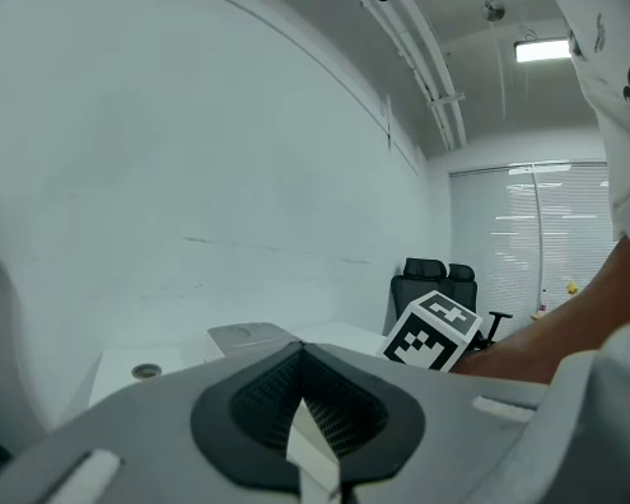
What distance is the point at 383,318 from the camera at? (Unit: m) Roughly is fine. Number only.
1.4
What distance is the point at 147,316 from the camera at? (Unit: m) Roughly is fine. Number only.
0.4
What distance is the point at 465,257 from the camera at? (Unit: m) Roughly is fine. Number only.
2.0
